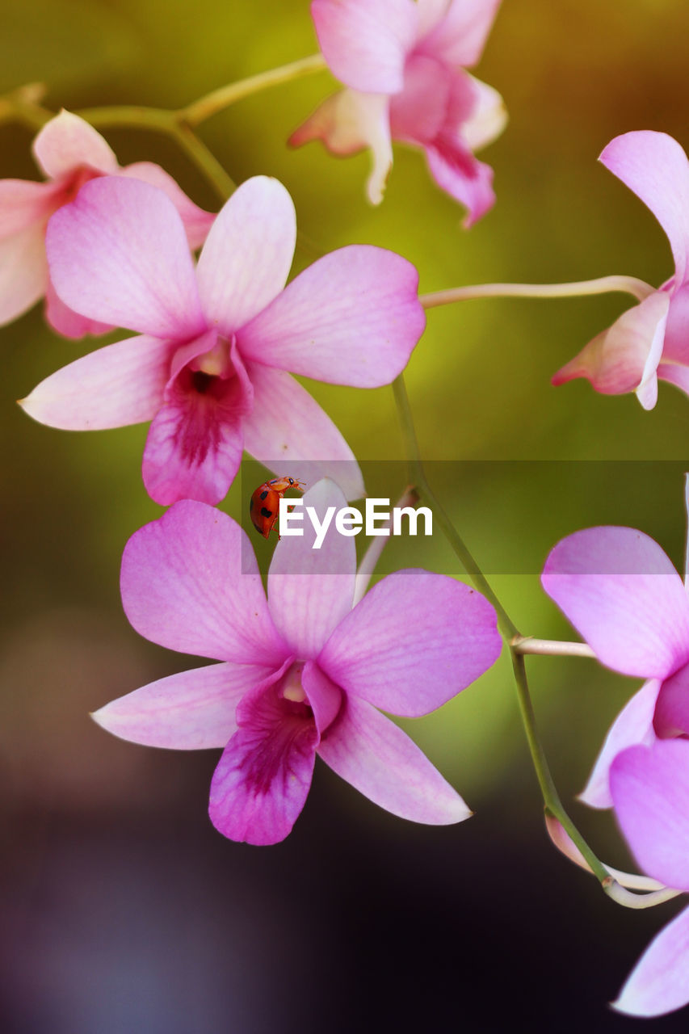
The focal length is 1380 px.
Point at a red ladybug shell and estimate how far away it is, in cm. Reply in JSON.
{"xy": [270, 502], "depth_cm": 16.3}
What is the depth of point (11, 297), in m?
0.196
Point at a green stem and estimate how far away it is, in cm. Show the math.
Pixel: (508, 634)
Endpoints: (392, 386), (603, 886)
Size in pixels = sqrt((603 - 392)^2 + (886 - 386)^2) = 543 px
Real size: about 6.5 cm
Depth = focal length * real size / size in pixels = 1380 * 6.5 / 543 = 16.5 cm
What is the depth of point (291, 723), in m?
0.163
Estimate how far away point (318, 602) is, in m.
0.159
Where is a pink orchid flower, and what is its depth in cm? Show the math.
Pixel: (296, 665)
Endpoints: (122, 597), (467, 811)
Size in pixels = sqrt((467 - 122)^2 + (811 - 597)^2) = 406 px
Real size: about 4.7 cm
Depth = focal length * real size / size in pixels = 1380 * 4.7 / 406 = 16.0 cm
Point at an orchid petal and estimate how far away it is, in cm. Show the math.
Pixel: (342, 320)
Endpoints: (241, 350), (417, 295)
Size in pixels = sqrt((417 - 241)^2 + (350 - 295)^2) = 184 px
Real size: about 2.2 cm
Depth = focal length * real size / size in pixels = 1380 * 2.2 / 184 = 16.5 cm
